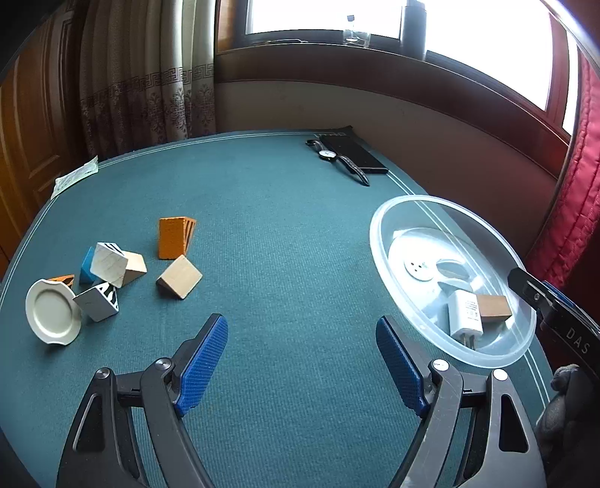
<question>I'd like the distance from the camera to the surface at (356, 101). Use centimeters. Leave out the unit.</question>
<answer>46.4</answer>
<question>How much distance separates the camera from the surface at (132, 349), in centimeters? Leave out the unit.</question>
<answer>13.7</answer>
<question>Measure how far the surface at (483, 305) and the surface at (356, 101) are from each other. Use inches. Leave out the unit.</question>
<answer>20.4</answer>
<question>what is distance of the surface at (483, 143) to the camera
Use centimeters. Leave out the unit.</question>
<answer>37.2</answer>
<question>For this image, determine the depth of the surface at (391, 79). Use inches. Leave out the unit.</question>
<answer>15.2</answer>
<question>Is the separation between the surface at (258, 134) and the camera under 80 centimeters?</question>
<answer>yes</answer>
